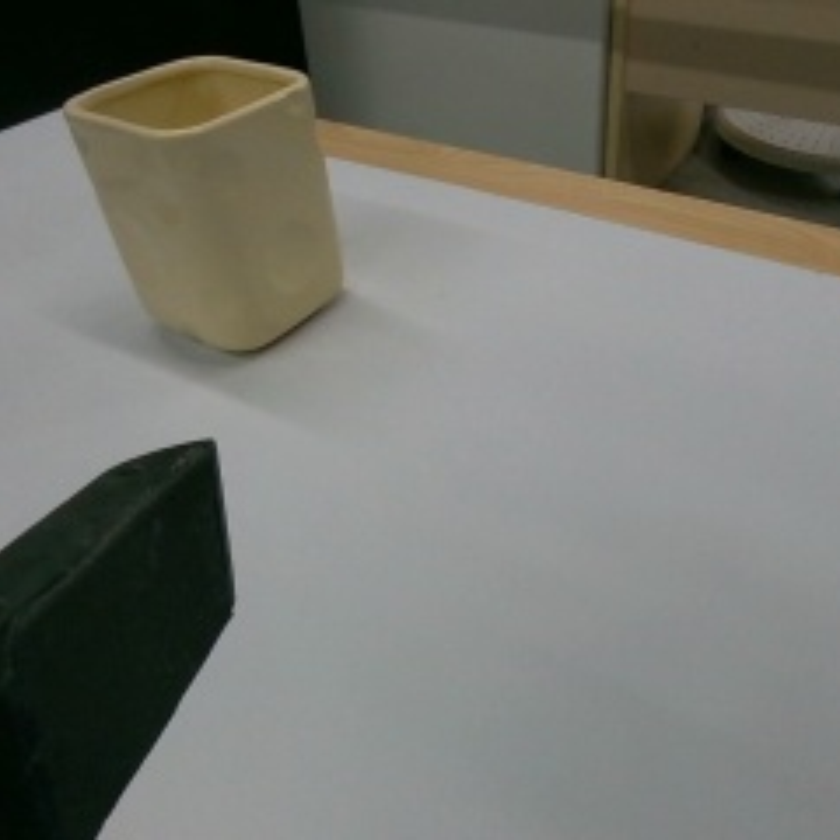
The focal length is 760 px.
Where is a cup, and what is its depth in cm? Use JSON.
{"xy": [218, 194], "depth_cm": 30.3}
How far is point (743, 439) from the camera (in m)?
0.309
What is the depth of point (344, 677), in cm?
23.2
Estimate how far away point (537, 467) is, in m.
0.300
